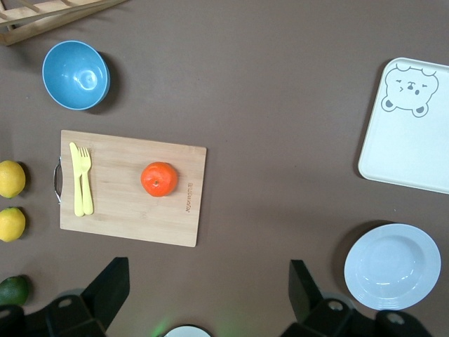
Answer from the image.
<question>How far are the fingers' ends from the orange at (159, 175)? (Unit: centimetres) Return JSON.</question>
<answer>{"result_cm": 42.0}</answer>
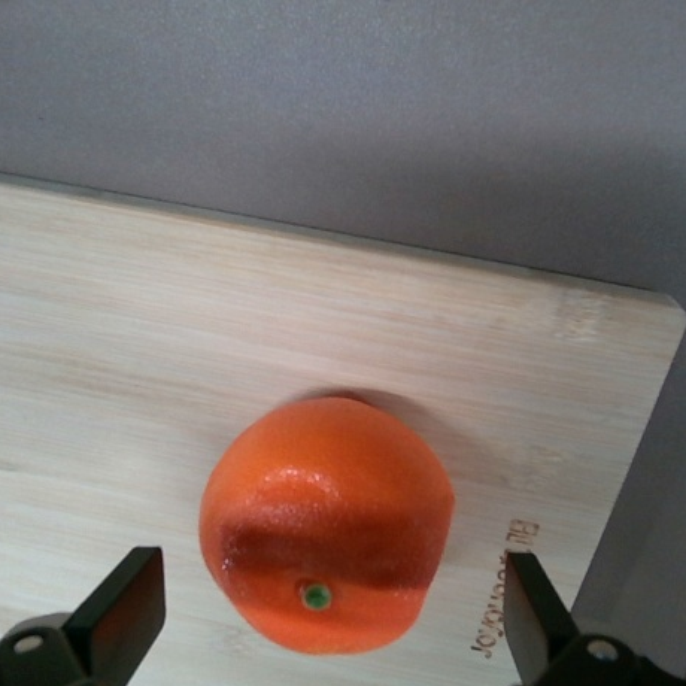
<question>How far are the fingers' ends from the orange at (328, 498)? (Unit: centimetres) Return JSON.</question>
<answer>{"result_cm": 3.3}</answer>
